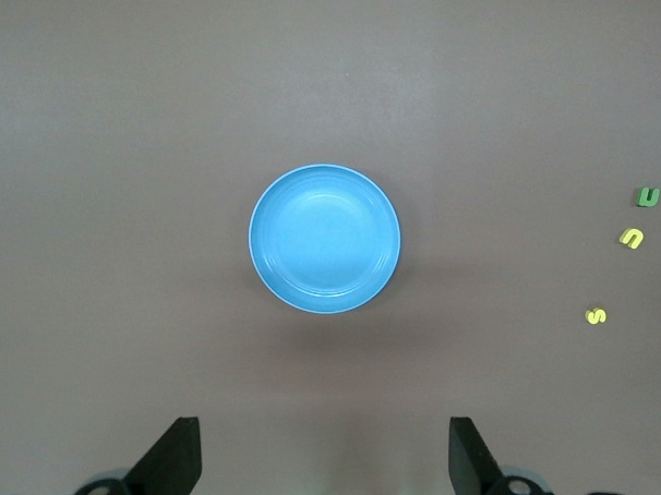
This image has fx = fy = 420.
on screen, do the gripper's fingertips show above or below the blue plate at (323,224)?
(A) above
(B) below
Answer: (B)
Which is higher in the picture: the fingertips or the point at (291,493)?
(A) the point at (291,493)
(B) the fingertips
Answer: (B)
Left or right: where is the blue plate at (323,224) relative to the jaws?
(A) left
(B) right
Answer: (A)
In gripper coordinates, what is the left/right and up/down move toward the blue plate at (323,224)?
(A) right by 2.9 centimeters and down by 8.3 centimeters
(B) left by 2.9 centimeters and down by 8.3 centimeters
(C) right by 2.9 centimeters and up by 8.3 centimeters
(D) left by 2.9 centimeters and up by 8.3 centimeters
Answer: (D)
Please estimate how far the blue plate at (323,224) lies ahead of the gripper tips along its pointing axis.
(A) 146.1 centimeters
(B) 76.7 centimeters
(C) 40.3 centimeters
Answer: (C)
